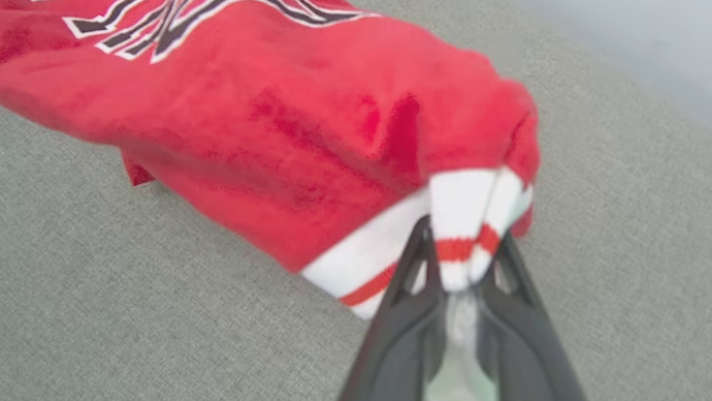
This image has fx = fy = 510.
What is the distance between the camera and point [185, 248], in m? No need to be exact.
0.32 m
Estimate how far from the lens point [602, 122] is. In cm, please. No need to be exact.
36 cm
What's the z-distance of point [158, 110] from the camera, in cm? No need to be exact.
12 cm
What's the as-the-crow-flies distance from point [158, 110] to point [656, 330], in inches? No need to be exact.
12 in
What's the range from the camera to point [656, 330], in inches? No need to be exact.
11 in
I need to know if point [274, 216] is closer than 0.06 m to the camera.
no
